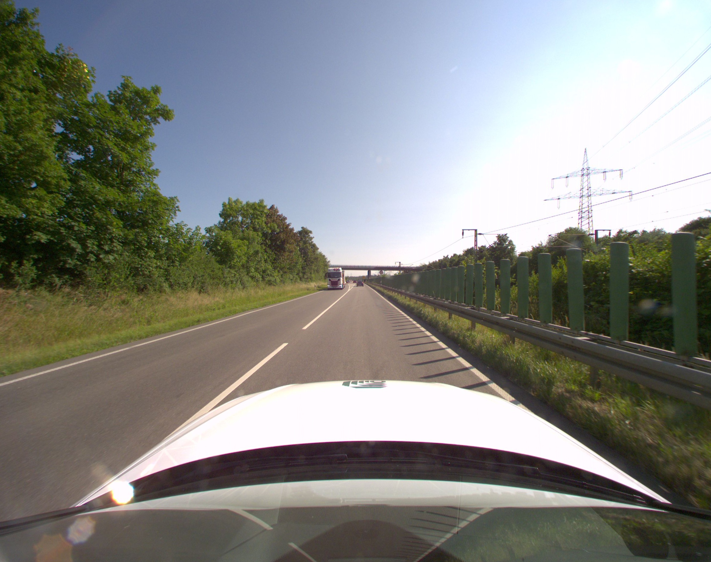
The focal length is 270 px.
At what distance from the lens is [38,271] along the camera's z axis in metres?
8.67

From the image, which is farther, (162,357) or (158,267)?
(158,267)

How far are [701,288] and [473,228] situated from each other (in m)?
26.2

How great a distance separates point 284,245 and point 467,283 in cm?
2867

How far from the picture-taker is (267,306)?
54.4 feet

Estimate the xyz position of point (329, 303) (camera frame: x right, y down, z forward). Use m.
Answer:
(-2.07, 1.59, 18.04)

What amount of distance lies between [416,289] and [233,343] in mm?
10791

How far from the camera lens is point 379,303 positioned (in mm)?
17035

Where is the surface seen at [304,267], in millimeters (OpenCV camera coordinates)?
(-10000, -2077, 47944)

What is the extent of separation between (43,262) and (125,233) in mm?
2524

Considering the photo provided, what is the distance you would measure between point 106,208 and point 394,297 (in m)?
16.8

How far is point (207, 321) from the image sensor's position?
10.8 meters

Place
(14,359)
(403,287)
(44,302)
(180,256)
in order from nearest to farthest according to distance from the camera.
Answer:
(14,359) < (44,302) < (180,256) < (403,287)

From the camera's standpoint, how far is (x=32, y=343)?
6740mm

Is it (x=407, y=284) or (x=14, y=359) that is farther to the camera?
(x=407, y=284)

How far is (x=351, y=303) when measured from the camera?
1757cm

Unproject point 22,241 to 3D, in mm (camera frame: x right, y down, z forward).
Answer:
(-11546, -1260, 9078)

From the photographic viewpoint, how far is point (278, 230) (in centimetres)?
3276

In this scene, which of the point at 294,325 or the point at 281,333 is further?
the point at 294,325

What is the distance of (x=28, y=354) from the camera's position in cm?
579

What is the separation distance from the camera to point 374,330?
312 inches

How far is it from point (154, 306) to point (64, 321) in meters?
3.77

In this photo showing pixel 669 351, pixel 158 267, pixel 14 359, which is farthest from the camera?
pixel 158 267
